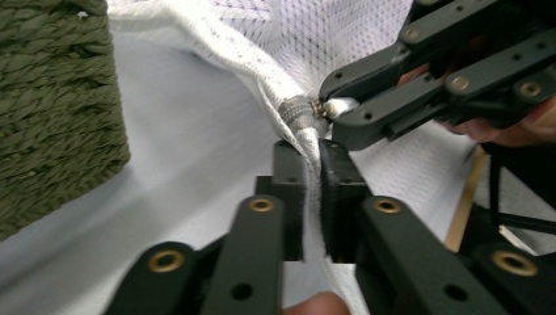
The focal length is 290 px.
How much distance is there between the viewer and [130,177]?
0.14m

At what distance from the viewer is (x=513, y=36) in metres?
0.12

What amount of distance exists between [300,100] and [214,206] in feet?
0.25

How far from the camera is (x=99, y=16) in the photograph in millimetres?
74

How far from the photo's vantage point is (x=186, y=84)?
178mm

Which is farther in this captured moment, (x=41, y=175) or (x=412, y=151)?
(x=412, y=151)

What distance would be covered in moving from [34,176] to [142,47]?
0.12 m

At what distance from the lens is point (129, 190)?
0.433 feet

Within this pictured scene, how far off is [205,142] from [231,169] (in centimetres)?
2.2

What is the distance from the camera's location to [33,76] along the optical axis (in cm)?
7.4

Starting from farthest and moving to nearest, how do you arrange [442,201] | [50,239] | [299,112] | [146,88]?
[442,201] > [146,88] > [50,239] > [299,112]

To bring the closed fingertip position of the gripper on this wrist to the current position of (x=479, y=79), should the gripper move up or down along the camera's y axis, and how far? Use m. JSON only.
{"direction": "up", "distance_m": 0.030}

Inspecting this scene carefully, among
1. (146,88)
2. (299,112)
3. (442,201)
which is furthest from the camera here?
(442,201)

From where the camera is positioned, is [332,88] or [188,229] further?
[188,229]

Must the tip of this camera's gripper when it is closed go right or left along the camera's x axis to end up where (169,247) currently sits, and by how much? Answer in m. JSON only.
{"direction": "left", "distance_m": 0.031}

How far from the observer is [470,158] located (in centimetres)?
24.6

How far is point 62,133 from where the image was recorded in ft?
0.31

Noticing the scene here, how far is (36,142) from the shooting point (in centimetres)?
8.7

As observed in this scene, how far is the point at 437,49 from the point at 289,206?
0.10m

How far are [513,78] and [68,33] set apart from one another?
0.14 m

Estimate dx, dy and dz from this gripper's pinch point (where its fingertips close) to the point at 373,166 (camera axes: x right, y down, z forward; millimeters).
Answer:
(55, 4, 84)

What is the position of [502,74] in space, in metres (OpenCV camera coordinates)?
(0.080, -0.030, 0.100)

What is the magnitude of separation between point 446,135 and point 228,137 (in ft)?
0.64

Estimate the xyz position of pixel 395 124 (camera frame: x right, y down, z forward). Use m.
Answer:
(0.043, -0.012, 0.105)

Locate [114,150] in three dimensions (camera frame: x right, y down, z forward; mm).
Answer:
(-68, -3, 118)

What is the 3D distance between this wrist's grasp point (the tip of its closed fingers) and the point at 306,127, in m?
0.02

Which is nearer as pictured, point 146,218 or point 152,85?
point 146,218
